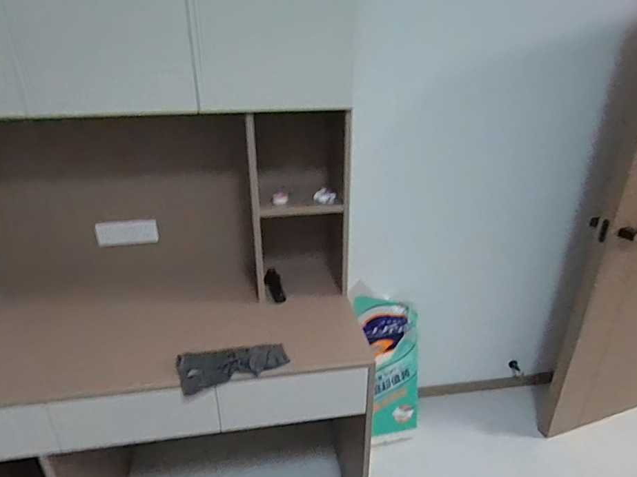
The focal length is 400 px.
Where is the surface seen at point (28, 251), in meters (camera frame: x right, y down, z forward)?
(-0.904, 0.041, 1.225)

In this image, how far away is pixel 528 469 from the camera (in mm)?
1602

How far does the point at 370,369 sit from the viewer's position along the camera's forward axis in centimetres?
102.2

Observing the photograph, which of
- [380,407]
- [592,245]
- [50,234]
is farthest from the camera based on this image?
[380,407]

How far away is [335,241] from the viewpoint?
136.1cm

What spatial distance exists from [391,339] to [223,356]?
740 mm

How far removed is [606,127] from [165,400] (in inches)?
67.24

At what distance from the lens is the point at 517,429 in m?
1.689

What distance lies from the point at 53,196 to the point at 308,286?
0.867 meters

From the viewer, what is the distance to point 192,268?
143.6 cm

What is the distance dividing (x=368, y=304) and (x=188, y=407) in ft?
2.246

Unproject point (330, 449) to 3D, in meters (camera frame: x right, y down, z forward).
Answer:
(0.047, 0.843, 1.604)

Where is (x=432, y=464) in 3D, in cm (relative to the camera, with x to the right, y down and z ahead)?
(46.3, 92.3, 164.7)

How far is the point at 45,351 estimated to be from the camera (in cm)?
123.0

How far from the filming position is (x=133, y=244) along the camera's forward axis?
53.90 inches

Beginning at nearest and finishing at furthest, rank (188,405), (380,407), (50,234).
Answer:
(188,405) → (50,234) → (380,407)

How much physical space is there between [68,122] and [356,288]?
1151 millimetres

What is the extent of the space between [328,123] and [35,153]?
90.0 centimetres

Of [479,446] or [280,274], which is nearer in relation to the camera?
[280,274]

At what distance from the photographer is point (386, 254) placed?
2233 millimetres

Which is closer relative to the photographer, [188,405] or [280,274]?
[188,405]

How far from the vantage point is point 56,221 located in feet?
4.142

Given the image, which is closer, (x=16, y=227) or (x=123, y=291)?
(x=16, y=227)
